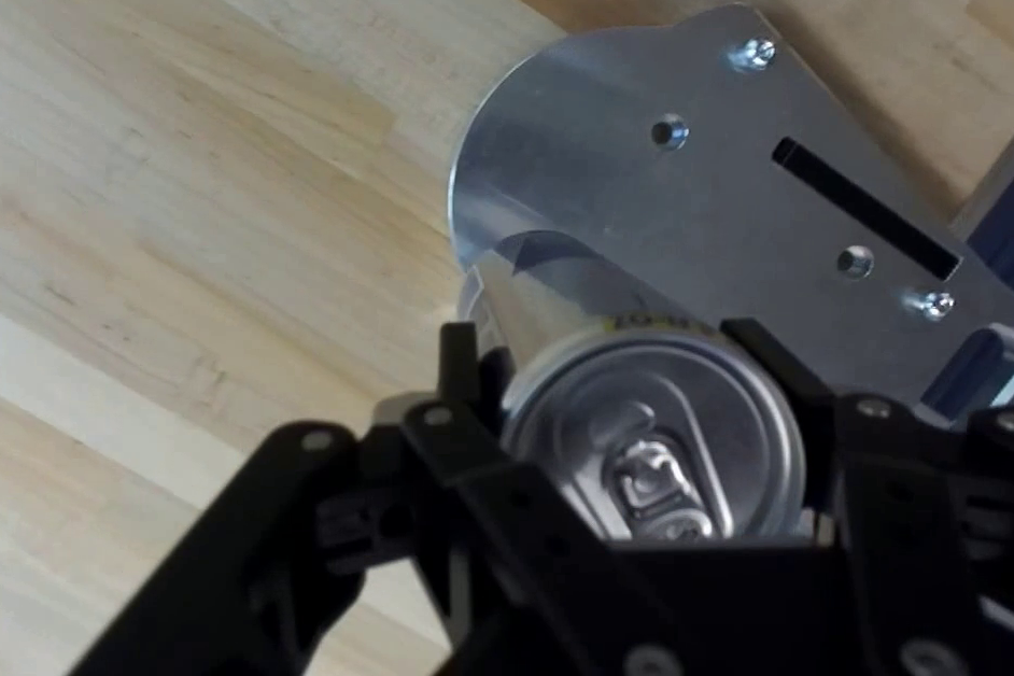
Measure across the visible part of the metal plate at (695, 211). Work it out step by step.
True size ≈ 22.6 cm
Opposite edges: (487, 98), (974, 254)
Size in pixels = sqrt((974 - 487)^2 + (254 - 98)^2) = 511 px
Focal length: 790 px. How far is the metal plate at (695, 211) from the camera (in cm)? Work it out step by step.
Distance = focal length * true size / size in pixels = 790 * 22.6 / 511 = 34.9 cm
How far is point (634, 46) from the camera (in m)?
0.33
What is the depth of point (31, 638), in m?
0.38
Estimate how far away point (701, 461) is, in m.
0.13
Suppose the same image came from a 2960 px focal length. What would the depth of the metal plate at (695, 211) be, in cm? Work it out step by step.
Distance = focal length * true size / size in pixels = 2960 * 22.6 / 511 = 130.9 cm
